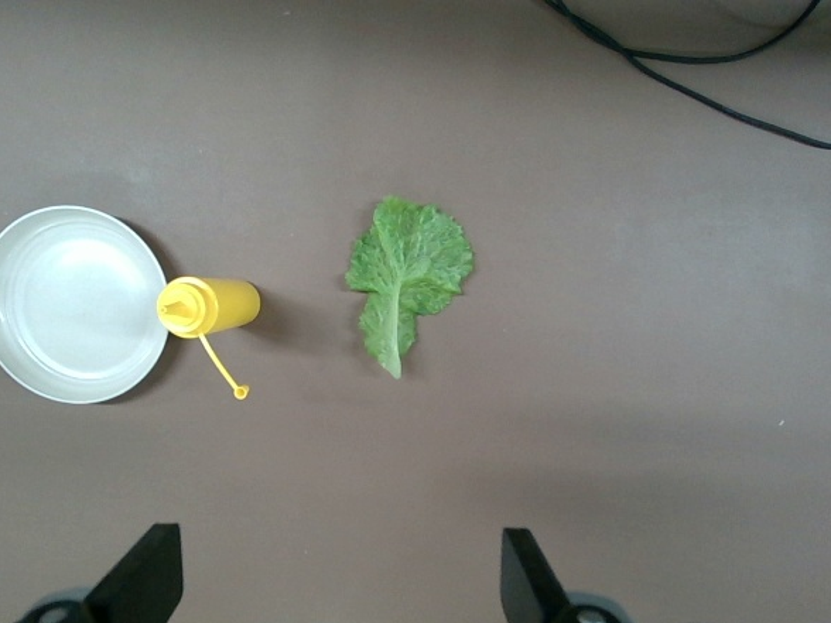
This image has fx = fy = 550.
If the yellow squeeze bottle near (198, 307) were slid sideways to the nearer side edge of the photo, which edge would it reach, right or left?
left
If the camera swivels sideways, in which direction, right or left, does the yellow squeeze bottle near (198, 307) get centred before it is lost?
left
